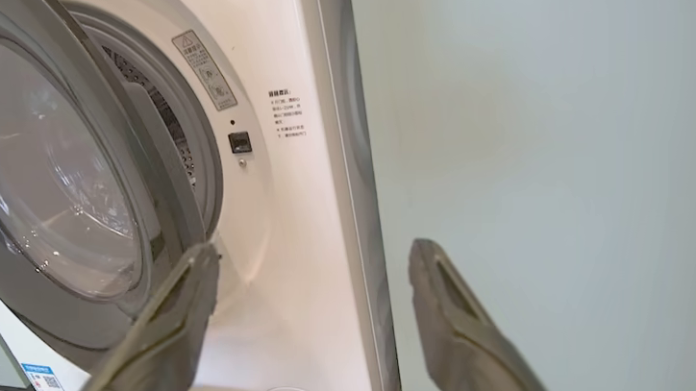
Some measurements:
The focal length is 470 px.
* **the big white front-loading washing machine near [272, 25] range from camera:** 40.3 centimeters.
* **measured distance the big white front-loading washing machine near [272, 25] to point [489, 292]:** 34.3 centimeters.
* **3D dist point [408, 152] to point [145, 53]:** 27.6 centimeters.
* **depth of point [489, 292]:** 50.7 centimeters.
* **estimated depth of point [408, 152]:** 44.7 centimeters.
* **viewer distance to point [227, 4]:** 40.1 centimeters.
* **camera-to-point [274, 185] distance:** 47.9 centimeters.
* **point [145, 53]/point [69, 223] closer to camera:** Point [145, 53].
